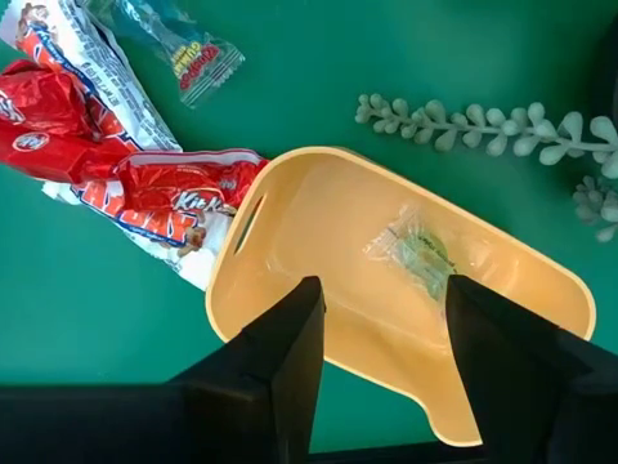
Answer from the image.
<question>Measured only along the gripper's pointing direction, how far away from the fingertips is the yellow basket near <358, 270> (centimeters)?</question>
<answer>Around 11.4 centimeters forward.</answer>
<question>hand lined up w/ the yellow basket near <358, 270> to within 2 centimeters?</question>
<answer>No</answer>
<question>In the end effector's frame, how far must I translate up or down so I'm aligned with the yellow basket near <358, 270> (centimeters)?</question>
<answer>Go 4.7 centimeters down.</answer>
